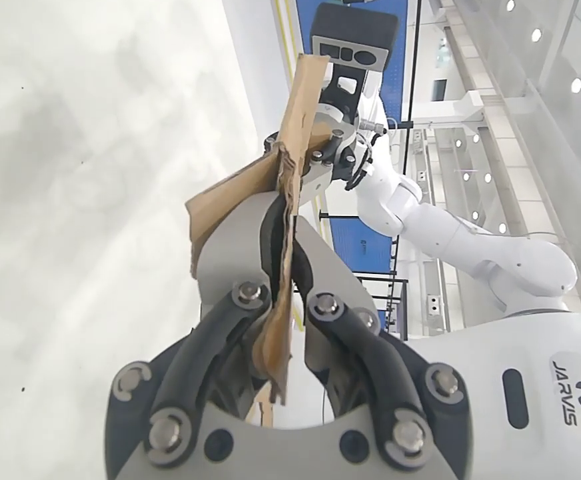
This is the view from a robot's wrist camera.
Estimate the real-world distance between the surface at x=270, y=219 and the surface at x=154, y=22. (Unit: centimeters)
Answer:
38.0 cm
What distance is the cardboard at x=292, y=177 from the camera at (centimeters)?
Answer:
12.7 cm
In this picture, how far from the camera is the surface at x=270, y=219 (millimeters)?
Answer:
117 mm
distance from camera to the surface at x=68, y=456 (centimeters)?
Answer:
28.3 cm
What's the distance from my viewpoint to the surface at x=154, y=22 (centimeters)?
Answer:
35.6 cm
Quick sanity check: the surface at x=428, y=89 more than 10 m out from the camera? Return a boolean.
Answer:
false
